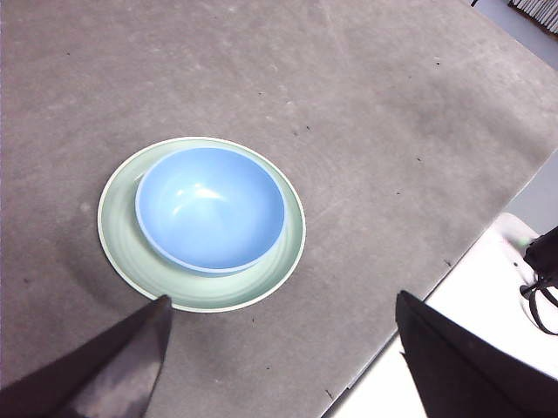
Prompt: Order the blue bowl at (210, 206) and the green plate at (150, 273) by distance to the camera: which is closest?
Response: Between the blue bowl at (210, 206) and the green plate at (150, 273), the one more in the foreground is the green plate.

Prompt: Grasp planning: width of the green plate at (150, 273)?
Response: The true width of the green plate at (150, 273) is 202 mm.

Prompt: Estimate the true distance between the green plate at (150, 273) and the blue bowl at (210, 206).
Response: The real-world distance between the green plate at (150, 273) and the blue bowl at (210, 206) is approximately 96 mm.

